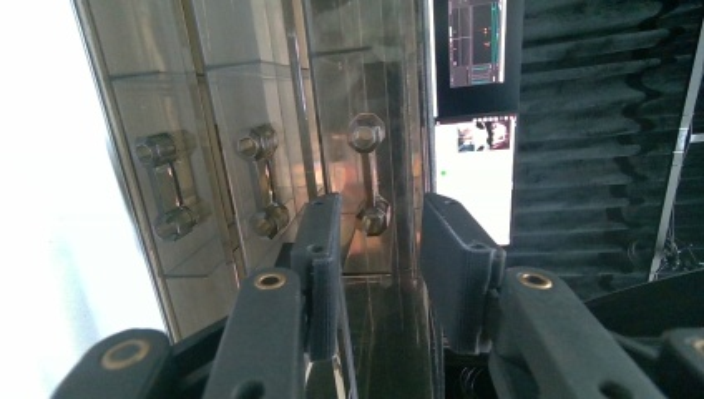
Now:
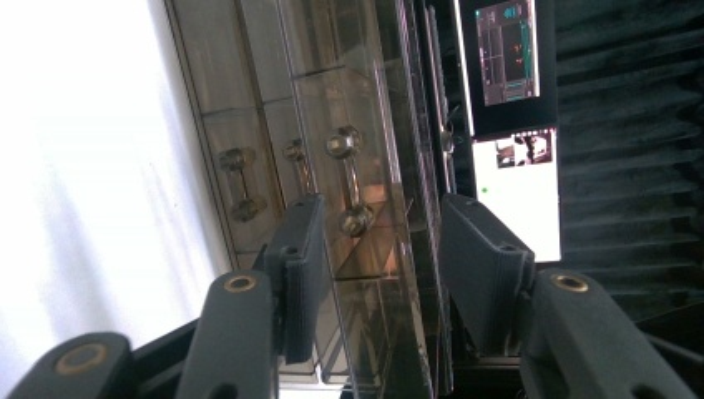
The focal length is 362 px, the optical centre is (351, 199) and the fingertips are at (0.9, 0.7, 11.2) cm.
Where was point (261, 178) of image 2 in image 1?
[202, 176]
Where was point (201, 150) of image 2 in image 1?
[112, 133]
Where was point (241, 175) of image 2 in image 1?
[172, 172]
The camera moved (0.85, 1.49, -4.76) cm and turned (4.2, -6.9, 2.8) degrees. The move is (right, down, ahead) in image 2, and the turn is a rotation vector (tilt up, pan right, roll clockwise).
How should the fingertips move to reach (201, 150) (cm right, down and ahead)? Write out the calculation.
In image 1: (112, 133)
Lens distortion: small
Corrected for the turn = (112, 133) rotated by (-4.2, 6.9, -2.8) degrees = (170, 173)
Parallax in x = 170 − 201 = -31 px
Pixels from centre = 170 − 351 = -181 px
Depth = (focal length × move right − pixels from centre × move ahead) / parallax = (362 × 0.85 − (-181) × (-4.76)) / (-31) = (307.7 − 861.56) / (-31) = -553.86 / (-31) = 17.9 cm
Right of the camera = (x − centre x) × depth / focal length = (201 − 351) × 17.9 / 362 = -7.4 cm
Down from the camera = (y − centre y) × depth / focal length = (150 − 199) × 17.9 / 362 = -2.4 cm
Offset = (right, down, depth) − fingertips = (-7.4, -2.4, 17.9) − (0.9, 0.7, 11.2) = (-8.3, -3.1, 6.7) cm
Between the fingers? no
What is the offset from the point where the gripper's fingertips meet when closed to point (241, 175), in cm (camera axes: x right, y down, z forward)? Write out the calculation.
In image 1: (172, 172)
Lens distortion: small
Corrected for the turn = (172, 172) rotated by (-4.2, 6.9, -2.8) degrees = (223, 207)
Parallax in y = 207 − 175 = 32 px
Pixels from centre = 207 − 199 = 8 px
Depth = (focal length × move down − pixels from centre × move ahead) / parallax = (362 × 1.49 − 8 × (-4.76)) / 32 = (539.38 − (-38.08)) / 32 = 577.46 / 32 = 18.0 cm
Right of the camera = (x − centre x) × depth / focal length = (241 − 351) × 18.0 / 362 = -5.5 cm
Down from the camera = (y − centre y) × depth / focal length = (175 − 199) × 18.0 / 362 = -1.2 cm
Offset = (right, down, depth) − fingertips = (-5.5, -1.2, 18.0) − (0.9, 0.7, 11.2) = (-6.4, -1.9, 6.8) cm
Between the fingers? no
